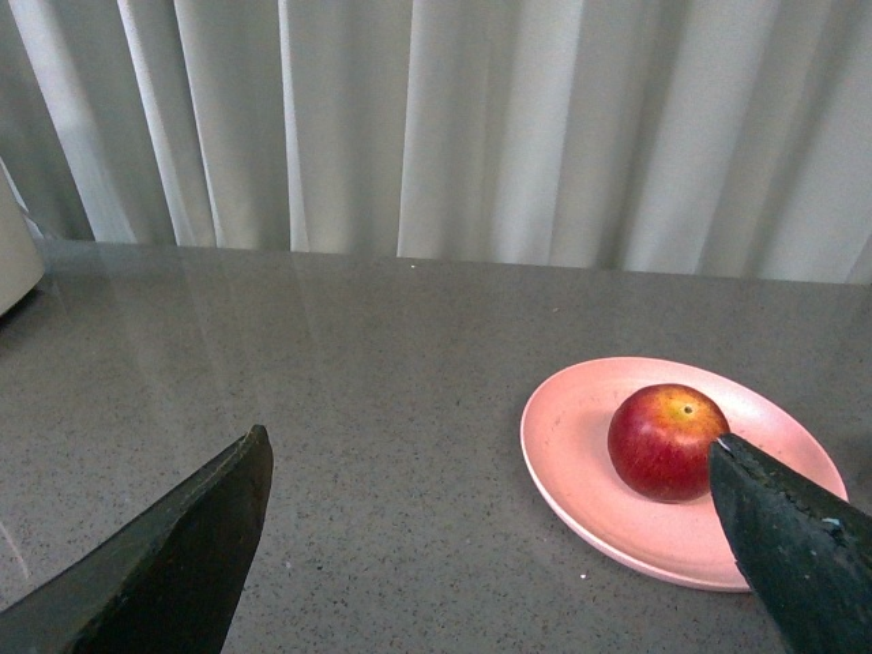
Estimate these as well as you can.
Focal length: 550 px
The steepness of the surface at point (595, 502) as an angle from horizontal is 1°.
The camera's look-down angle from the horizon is 31°.
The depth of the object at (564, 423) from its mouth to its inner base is 2.3 centimeters.
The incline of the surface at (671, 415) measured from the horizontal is 18°.
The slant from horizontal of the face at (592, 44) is 86°.
